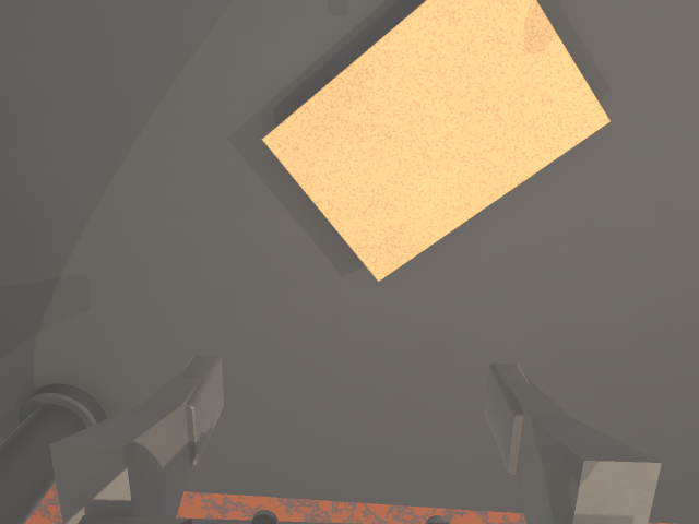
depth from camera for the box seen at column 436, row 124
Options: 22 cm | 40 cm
40 cm
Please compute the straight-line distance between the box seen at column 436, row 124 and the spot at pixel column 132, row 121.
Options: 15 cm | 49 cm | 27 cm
27 cm
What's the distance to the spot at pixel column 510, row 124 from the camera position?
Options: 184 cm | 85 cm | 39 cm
39 cm
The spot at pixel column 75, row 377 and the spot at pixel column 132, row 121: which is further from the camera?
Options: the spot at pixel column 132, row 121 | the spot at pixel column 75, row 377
the spot at pixel column 75, row 377
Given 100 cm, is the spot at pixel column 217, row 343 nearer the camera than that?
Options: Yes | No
Yes
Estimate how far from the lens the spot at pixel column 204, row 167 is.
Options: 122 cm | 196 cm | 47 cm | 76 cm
47 cm
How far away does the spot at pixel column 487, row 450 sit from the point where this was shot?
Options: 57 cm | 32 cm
57 cm
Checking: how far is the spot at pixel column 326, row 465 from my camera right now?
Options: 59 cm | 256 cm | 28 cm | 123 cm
59 cm
